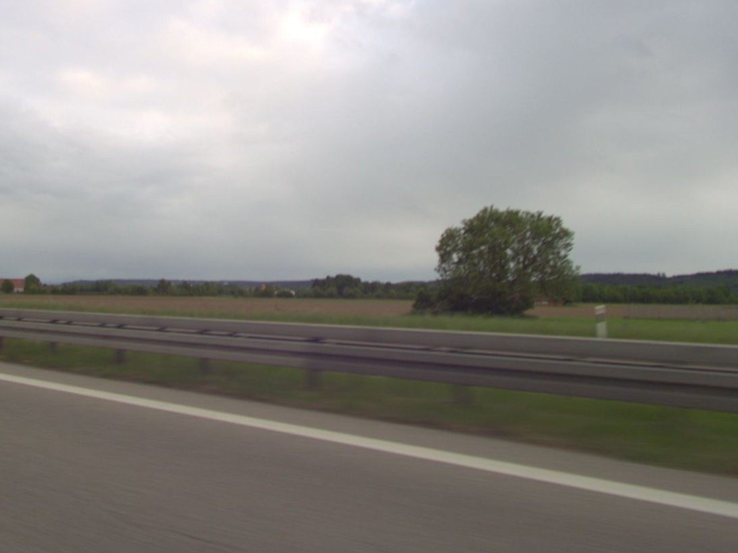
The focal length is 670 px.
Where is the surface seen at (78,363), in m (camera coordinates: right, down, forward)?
(-4.76, 1.40, 10.55)

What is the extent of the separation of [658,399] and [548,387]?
35.2 inches

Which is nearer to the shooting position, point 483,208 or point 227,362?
point 227,362

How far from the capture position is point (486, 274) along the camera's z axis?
7523cm

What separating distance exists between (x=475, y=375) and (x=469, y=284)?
7104 cm

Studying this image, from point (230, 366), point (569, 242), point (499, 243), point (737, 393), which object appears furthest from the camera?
point (569, 242)

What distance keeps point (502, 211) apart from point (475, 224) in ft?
13.1

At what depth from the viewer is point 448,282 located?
8075 centimetres

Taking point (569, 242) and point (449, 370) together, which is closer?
point (449, 370)

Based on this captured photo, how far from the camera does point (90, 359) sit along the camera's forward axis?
1091 cm

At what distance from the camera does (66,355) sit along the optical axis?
11631mm

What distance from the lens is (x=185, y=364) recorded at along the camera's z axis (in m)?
11.0

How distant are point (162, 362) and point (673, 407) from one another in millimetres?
7666

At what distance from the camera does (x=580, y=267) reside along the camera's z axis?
256 feet

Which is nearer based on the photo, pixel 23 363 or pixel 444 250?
pixel 23 363

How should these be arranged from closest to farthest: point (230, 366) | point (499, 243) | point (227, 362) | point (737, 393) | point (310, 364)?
1. point (737, 393)
2. point (310, 364)
3. point (227, 362)
4. point (230, 366)
5. point (499, 243)

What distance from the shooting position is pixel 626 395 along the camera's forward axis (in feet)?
20.9

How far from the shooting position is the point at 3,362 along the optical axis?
1117cm

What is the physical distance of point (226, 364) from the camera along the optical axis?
34.5 ft

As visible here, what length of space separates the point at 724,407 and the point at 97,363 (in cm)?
873

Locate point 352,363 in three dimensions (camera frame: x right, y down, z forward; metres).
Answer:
(-0.21, 0.98, 7.91)

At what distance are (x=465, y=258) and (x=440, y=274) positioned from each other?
5.07 meters

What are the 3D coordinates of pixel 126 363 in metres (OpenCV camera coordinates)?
(-3.97, 1.40, 10.65)
